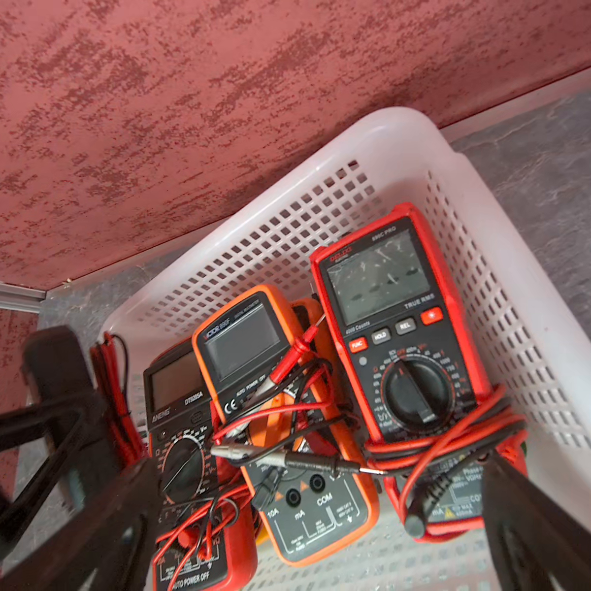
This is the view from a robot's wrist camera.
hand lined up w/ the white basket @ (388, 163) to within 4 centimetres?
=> no
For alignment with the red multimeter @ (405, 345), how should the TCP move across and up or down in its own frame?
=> right: 5.1 centimetres and down: 2.6 centimetres
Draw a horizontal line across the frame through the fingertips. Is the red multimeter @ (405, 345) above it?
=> yes
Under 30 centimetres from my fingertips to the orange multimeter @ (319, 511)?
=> yes
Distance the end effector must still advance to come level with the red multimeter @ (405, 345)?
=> around 9.8 centimetres
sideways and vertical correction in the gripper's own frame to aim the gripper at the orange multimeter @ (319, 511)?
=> right: 0.2 centimetres and down: 12.5 centimetres
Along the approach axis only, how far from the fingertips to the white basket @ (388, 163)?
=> around 18.6 centimetres
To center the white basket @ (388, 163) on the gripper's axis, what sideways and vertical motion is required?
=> right: 5.0 centimetres and up: 5.7 centimetres
